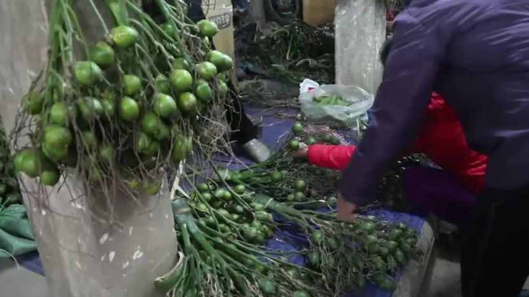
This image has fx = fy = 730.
What depth does the camera see the cardboard box located at (223, 22) at? Round it.
About 4.7m.

Is the separation between the concrete pillar located at (359, 40) and the camera under 3m? Yes or no?
No.

camera to the plastic bag located at (335, 110) distance pls
Round it.
About 4.3m.

which one closer to camera, the person in red jacket located at (435, 148) or the spot at pixel (85, 98)?
The spot at pixel (85, 98).

Distance of the plastic bag located at (335, 110) relative to the person in red jacket located at (435, 148)? Round it.
About 1.2m.

Let me know the depth of the spot at pixel (466, 42). Round it.
About 2.5m.

